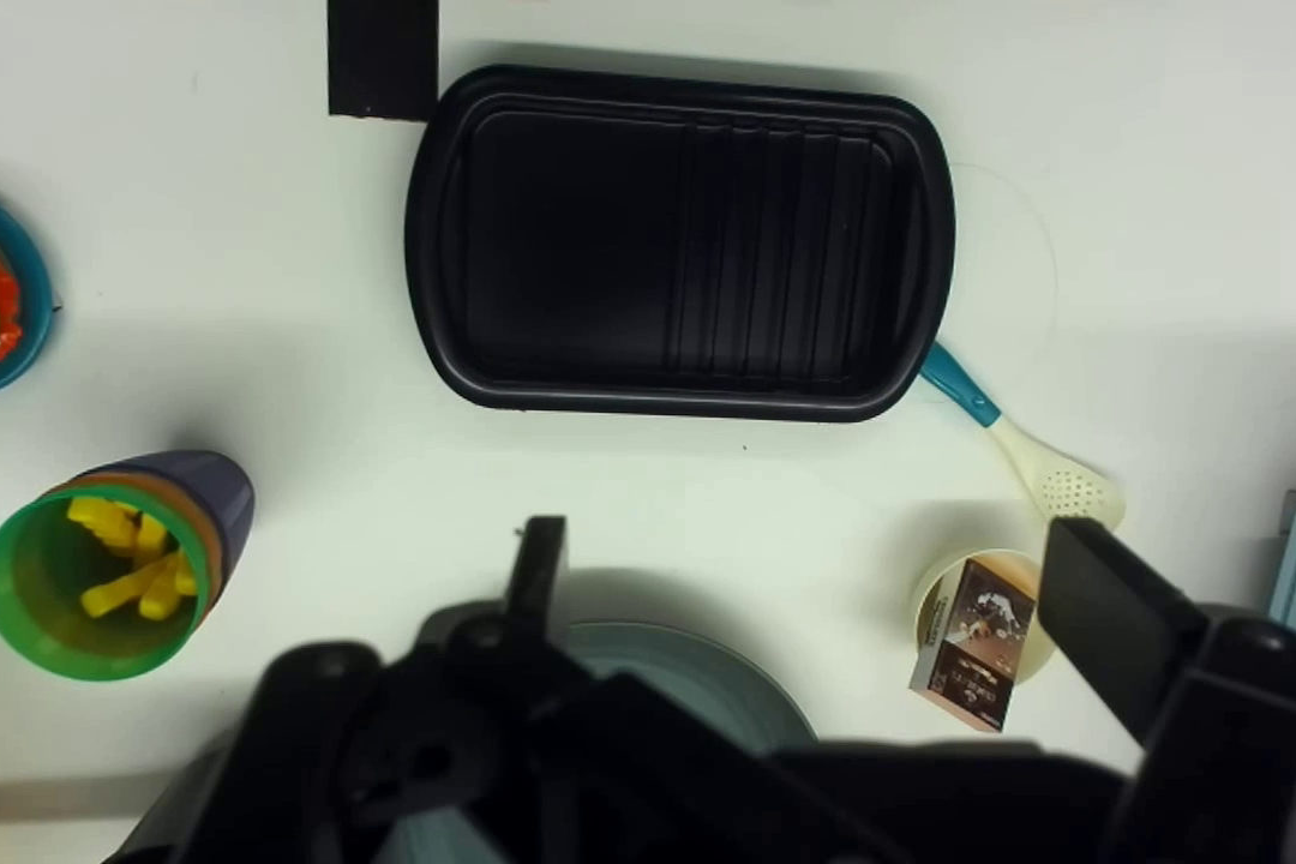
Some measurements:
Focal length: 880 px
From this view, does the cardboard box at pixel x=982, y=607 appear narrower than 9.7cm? Yes
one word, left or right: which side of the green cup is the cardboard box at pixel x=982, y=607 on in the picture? Right
